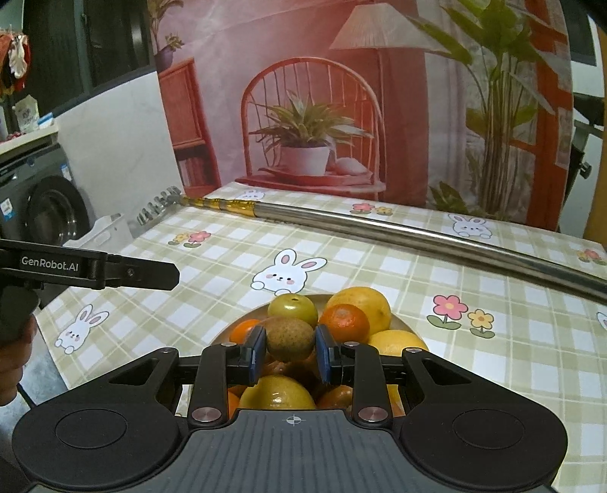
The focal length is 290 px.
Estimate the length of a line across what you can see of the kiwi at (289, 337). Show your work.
Actual size ≈ 2.4 cm
Edges: (287, 317), (292, 361)
Size in pixels = √((292 - 287)² + (361 - 317)²) = 44 px
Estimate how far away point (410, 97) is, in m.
0.552
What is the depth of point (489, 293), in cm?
29.1
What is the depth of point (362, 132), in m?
0.664
